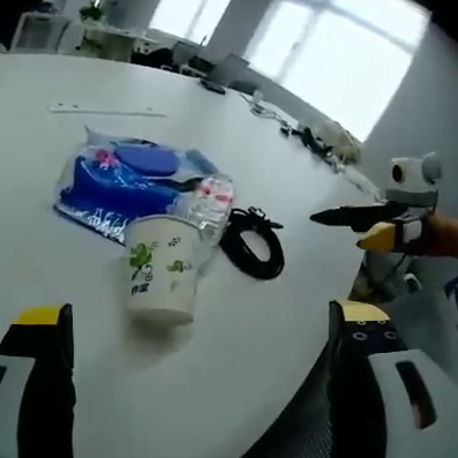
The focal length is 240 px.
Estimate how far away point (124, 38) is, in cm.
279.2
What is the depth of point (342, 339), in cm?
6.8
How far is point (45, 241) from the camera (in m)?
0.211
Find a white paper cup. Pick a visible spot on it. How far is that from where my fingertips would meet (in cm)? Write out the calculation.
Where the fingertips would meet: at (189, 296), depth: about 12.4 cm
White paper cup: at (163, 241), depth: about 19.6 cm
Forward = object depth - fingertip depth = 19.6 - 12.4 = 7.2 cm
Right of the fingertips: about -2.2 cm
Down from the fingertips: about -1.9 cm
Total distance = sqrt(forward^2 + right^2 + down^2) = sqrt(7.2^2 + (-2.2)^2 + (-1.9)^2) = 7.8 cm
